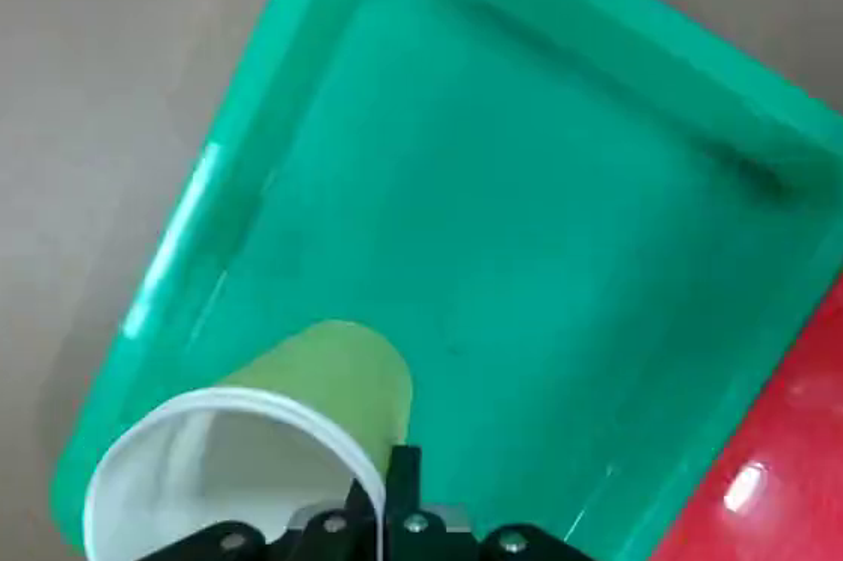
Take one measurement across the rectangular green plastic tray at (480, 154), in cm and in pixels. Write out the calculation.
Actual span: about 25.3 cm
Edges: (191, 181), (733, 428)
Apparent span = sqrt((733 - 191)^2 + (428 - 181)^2) = 596 px
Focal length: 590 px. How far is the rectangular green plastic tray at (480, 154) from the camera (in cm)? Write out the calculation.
Distance = focal length * actual span / apparent span = 590 * 25.3 / 596 = 25.0 cm
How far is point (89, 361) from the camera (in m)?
0.28
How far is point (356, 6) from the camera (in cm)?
24.9
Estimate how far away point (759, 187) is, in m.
0.27
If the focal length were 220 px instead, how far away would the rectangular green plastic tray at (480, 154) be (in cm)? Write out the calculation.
Distance = focal length * actual span / apparent span = 220 * 25.3 / 596 = 9.3 cm
